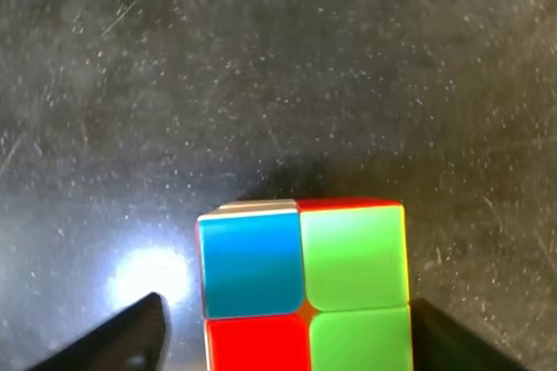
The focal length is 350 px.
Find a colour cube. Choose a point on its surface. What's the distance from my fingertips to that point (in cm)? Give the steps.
Where the fingertips would meet: at (287, 301), depth ≈ 9.9 cm
Colour cube: at (305, 280), depth ≈ 8.0 cm
Ahead = object depth - fingertip depth = 8.0 - 9.9 = -1.9 cm
Right of the fingertips ≈ 0.4 cm
Down from the fingertips ≈ -1.1 cm
Total distance = √(ahead² + right² + down²) = √((-1.9)² + 0.4² + (-1.1)²) = 2.2 cm
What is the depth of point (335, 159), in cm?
13.0
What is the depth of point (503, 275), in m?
0.130
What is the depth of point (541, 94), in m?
0.128
